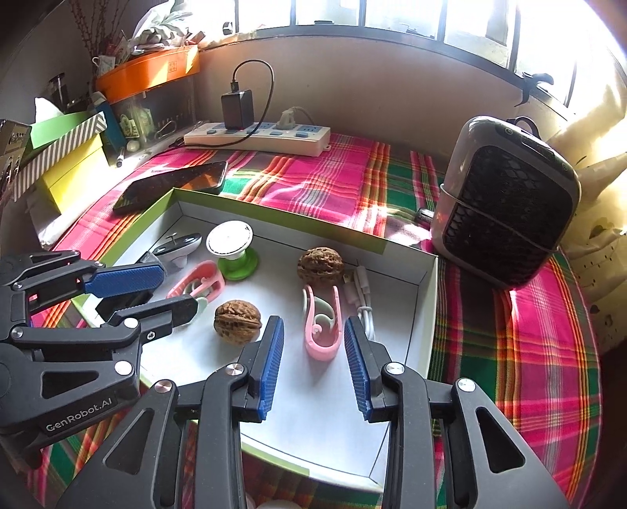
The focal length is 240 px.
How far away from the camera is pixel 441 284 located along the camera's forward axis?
18.3 cm

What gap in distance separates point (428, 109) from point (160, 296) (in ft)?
1.551

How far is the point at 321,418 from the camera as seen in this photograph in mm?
118

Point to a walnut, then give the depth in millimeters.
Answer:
(237, 321), 132 millimeters

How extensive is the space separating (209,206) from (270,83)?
37.7 cm

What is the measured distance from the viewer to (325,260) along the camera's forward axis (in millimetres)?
155

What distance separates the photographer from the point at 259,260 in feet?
0.623

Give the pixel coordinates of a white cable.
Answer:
(363, 294)

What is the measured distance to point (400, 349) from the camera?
0.472ft

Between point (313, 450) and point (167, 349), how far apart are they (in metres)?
0.116

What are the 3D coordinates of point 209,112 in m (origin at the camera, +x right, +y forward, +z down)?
(-0.260, 0.488, -0.383)

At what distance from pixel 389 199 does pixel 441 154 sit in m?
0.230

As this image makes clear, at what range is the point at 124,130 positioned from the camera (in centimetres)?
39.3

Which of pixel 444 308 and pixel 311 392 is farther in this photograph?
pixel 444 308

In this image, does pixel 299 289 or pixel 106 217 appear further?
pixel 106 217

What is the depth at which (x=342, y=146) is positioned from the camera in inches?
14.11

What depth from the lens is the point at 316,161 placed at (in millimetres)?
318

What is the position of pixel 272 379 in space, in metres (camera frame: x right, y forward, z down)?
(-0.015, 0.082, 0.044)

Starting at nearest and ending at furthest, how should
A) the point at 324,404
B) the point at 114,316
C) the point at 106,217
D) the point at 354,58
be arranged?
1. the point at 114,316
2. the point at 324,404
3. the point at 106,217
4. the point at 354,58
